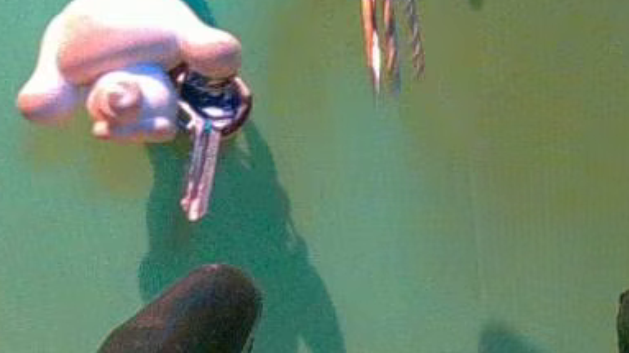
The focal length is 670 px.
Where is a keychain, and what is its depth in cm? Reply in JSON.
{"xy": [127, 53], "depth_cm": 13.4}
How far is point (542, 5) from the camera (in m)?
0.200
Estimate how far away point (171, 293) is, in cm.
9.4
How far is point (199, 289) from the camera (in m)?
0.093
